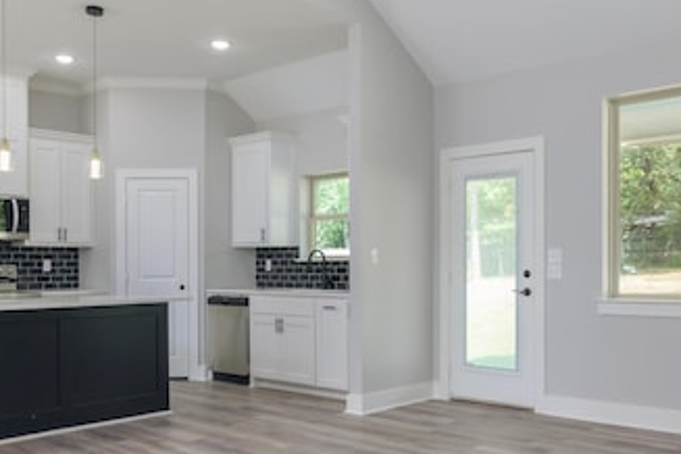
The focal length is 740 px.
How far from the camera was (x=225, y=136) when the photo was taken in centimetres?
798

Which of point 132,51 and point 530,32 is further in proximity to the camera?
point 132,51

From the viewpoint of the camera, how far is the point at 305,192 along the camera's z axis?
7813 mm

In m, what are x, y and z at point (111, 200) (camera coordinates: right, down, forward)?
(-2.28, -0.25, 7.60)

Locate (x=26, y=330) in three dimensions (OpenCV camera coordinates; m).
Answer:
(-2.10, 0.70, 5.07)

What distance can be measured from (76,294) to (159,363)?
1447 mm

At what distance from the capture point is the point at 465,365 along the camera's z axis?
6173 millimetres

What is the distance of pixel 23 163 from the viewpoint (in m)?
7.09

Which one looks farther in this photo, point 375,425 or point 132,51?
point 132,51

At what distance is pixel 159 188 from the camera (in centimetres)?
768

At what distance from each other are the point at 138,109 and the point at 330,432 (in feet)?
13.7

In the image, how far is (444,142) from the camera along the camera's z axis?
640 centimetres

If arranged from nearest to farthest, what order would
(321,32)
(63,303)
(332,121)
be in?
(63,303) → (321,32) → (332,121)

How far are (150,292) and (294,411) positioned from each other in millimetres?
2441

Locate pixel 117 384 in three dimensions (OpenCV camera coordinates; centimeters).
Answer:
(-165, 118, 557)

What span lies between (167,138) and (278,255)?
1.65 metres

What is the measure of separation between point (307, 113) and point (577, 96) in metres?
3.07

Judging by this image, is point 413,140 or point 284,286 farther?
point 284,286

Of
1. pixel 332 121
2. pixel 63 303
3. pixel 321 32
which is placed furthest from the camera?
pixel 332 121

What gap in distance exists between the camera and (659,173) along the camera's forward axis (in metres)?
5.26

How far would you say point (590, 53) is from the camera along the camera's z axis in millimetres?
5463

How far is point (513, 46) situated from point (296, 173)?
2864mm

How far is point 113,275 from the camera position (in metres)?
7.54
